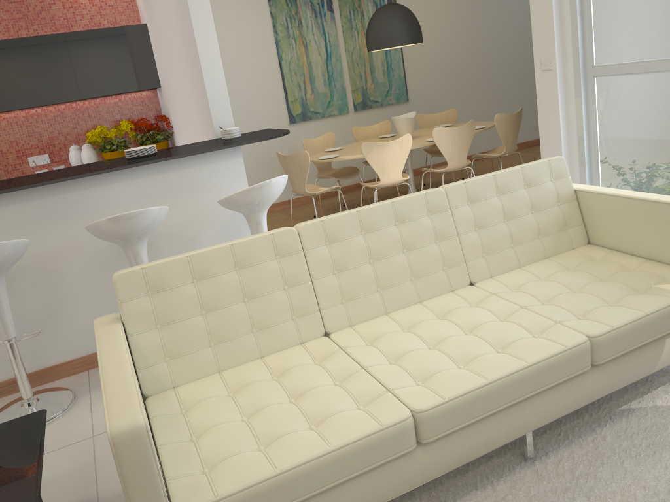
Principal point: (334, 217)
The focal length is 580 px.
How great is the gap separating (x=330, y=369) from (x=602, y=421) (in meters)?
1.14

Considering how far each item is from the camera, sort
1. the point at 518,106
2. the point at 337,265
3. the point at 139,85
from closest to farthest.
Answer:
the point at 337,265 < the point at 139,85 < the point at 518,106

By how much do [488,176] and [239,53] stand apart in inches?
183

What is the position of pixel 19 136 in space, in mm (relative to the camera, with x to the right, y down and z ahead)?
(-3267, -829, 6006)

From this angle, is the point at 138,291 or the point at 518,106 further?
the point at 518,106

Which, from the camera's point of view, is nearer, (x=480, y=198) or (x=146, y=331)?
(x=146, y=331)

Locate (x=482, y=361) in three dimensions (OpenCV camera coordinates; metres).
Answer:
(0.54, 0.53, 2.13)

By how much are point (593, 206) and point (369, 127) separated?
166 inches

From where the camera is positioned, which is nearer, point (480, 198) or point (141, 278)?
point (141, 278)

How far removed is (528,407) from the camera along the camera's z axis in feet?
6.90

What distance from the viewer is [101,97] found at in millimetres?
6079

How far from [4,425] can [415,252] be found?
6.08 feet

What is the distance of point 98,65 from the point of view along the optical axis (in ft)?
19.3

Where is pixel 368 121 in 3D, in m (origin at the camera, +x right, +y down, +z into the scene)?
(0.44, -1.26, 7.63)

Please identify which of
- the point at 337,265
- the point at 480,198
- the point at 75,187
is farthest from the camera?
the point at 75,187

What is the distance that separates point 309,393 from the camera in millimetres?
2103

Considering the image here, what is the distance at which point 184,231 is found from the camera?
12.3 ft

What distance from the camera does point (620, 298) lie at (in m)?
2.46

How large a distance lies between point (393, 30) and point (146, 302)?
4.39m

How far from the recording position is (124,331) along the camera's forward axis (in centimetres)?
233

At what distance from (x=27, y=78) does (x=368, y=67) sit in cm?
393

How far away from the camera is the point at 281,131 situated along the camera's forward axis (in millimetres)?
4094

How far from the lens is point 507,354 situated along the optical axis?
2164mm
